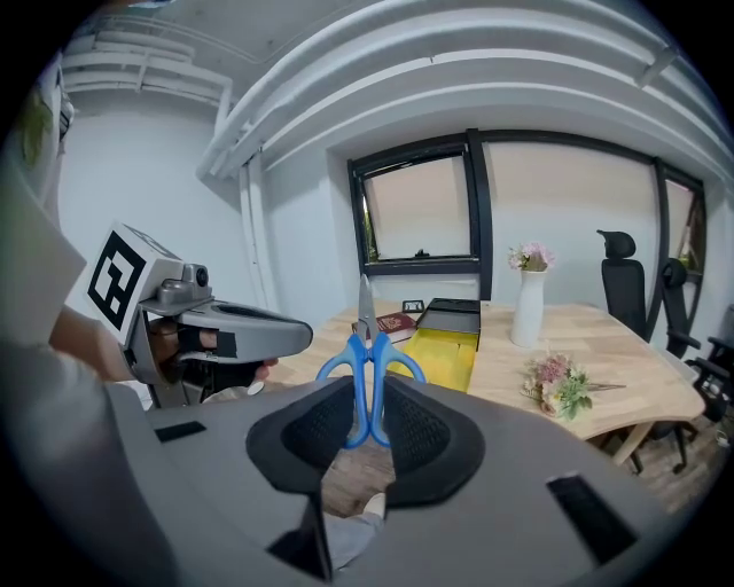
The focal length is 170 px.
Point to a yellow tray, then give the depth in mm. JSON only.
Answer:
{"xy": [442, 352], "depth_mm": 485}

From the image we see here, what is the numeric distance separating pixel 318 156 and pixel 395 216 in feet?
2.412

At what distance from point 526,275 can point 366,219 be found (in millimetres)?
1224

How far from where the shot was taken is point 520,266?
1.256 ft

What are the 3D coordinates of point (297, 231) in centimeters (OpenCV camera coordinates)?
(-57.3, -48.6, 127.4)

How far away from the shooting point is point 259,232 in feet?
4.007

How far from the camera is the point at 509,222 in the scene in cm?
89.6

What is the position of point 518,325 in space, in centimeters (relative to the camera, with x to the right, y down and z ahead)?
(45.9, 10.2, 43.3)

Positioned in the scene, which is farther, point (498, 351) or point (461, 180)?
point (461, 180)

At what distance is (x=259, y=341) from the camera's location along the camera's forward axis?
11.2 centimetres

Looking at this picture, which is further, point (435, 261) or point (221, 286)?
point (221, 286)

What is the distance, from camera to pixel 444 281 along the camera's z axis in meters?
1.199

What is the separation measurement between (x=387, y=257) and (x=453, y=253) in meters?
0.557

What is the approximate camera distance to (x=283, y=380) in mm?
455

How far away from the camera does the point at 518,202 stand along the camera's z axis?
831mm

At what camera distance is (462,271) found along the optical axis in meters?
1.083

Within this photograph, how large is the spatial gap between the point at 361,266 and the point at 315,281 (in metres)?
0.383
